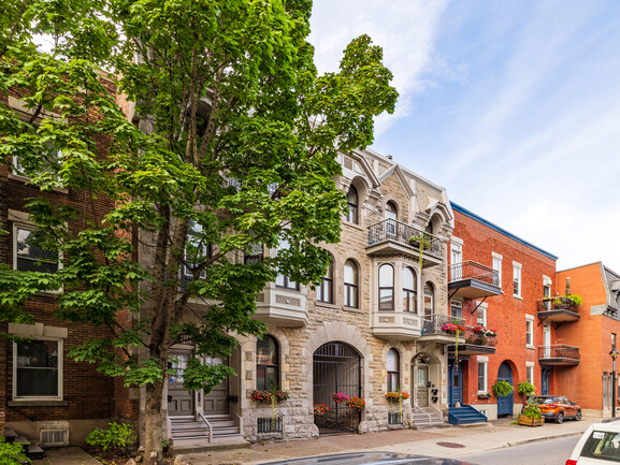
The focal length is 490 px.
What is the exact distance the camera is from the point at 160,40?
32.3ft

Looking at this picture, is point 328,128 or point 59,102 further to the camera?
point 328,128

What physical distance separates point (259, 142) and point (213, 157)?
1.63m

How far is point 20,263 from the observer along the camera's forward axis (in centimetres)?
1271

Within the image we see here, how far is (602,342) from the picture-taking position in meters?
32.3

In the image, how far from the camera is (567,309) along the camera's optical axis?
108ft

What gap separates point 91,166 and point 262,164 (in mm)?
3827

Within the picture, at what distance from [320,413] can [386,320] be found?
4.63m

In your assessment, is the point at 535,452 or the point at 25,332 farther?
the point at 535,452

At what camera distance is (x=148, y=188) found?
360 inches

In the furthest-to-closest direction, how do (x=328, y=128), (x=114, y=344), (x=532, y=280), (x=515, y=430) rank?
(x=532, y=280) → (x=515, y=430) → (x=328, y=128) → (x=114, y=344)

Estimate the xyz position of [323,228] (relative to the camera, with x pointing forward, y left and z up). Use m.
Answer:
(9.76, -0.28, 0.09)

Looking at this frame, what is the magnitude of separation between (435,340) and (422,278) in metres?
2.80

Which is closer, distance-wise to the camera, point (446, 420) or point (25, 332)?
point (25, 332)

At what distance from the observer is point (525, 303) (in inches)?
1201

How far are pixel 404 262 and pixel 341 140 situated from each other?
8959 millimetres

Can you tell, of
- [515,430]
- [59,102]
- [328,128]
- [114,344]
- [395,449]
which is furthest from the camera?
[515,430]

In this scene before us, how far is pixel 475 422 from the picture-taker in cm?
2272

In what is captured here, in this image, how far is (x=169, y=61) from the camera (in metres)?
10.9

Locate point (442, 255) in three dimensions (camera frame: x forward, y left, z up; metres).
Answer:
(23.88, -6.49, -1.11)

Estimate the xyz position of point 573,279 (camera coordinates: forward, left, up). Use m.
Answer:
(34.88, -18.82, -3.38)

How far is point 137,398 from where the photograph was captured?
12947 millimetres

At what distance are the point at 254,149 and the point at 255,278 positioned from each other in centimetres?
288
